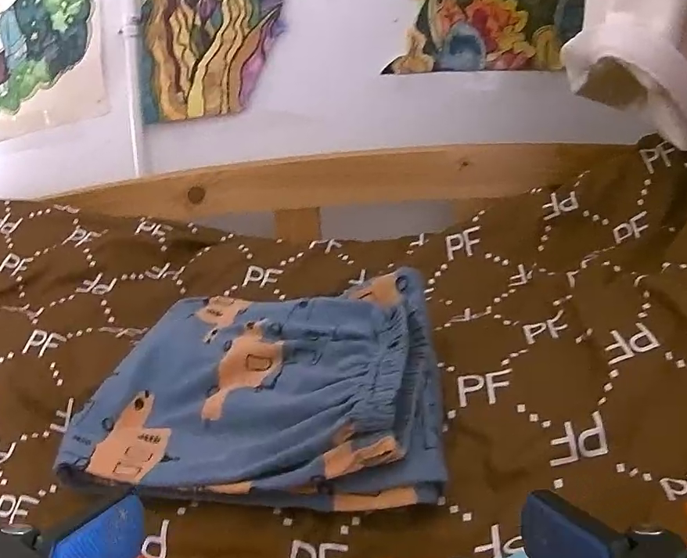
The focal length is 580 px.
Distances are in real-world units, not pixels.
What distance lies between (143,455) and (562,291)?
0.30 metres

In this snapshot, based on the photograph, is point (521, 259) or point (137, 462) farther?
point (521, 259)

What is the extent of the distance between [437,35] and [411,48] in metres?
0.03

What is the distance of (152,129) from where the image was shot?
677 mm

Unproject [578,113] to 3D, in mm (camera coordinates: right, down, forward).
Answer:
(266, -194, 613)

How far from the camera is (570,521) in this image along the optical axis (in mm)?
101

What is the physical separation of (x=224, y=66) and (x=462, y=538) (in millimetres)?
577

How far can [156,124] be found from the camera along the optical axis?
0.67 metres

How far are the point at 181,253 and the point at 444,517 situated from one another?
39.3 cm

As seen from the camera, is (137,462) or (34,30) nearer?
(137,462)

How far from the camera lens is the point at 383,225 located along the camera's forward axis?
0.60 metres

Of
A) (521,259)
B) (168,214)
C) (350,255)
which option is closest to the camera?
(521,259)

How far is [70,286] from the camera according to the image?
0.51m

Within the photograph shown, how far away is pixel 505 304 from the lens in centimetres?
42.7

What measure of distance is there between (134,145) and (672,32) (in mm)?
596

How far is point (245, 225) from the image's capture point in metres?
0.62

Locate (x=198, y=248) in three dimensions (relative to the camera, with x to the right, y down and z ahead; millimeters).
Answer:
(-147, -33, 585)

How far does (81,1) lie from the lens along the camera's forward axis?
2.137ft

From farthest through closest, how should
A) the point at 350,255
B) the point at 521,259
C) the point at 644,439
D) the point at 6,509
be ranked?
1. the point at 350,255
2. the point at 521,259
3. the point at 6,509
4. the point at 644,439

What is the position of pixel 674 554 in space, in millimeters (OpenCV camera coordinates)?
(52, 41, 73)

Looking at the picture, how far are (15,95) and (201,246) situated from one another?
0.39 m

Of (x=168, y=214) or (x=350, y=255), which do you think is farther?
(x=168, y=214)

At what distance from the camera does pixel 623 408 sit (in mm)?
285
